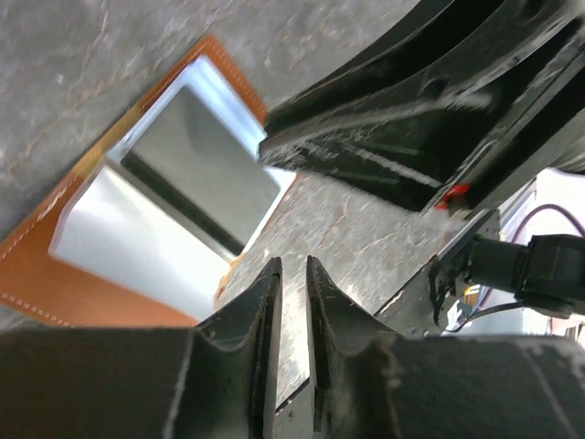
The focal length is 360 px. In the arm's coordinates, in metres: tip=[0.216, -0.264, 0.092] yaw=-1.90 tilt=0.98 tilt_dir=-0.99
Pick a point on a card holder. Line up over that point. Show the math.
Card holder: at (49, 290)
Going straight down, the gripper lands at: (207, 241)
Gap right in the picture: about -0.075 m
Gap up in the picture: about -0.013 m
Picture right, in the arm's axes = (cos(yaw), sin(yaw)) = (cos(-1.90), sin(-1.90)) = (-0.323, -0.946)
Picture up, in the arm's axes = (-sin(yaw), cos(yaw)) = (0.946, -0.323)
Move = gap right * picture right + gap up * picture up = -0.075 * (-0.323, -0.946) + (-0.013) * (0.946, -0.323) = (0.012, 0.075) m
New position = tip + move = (0.216, -0.264) + (0.012, 0.075) = (0.228, -0.189) m
Length of the move = sqrt(0.012^2 + 0.075^2) = 0.076 m
Lined up already (within 0.02 m)? 0.076 >= 0.02, so no
